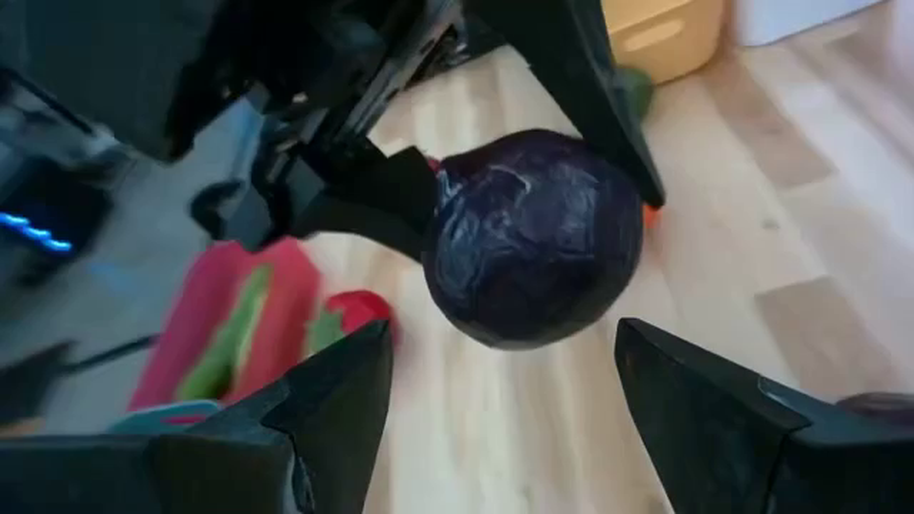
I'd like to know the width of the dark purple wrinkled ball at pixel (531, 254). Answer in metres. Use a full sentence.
A gripper closing on the dark purple wrinkled ball at pixel (531, 254) needs an opening of about 0.053m.
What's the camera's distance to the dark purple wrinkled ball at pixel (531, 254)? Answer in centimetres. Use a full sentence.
The dark purple wrinkled ball at pixel (531, 254) is at a depth of 10.6cm.
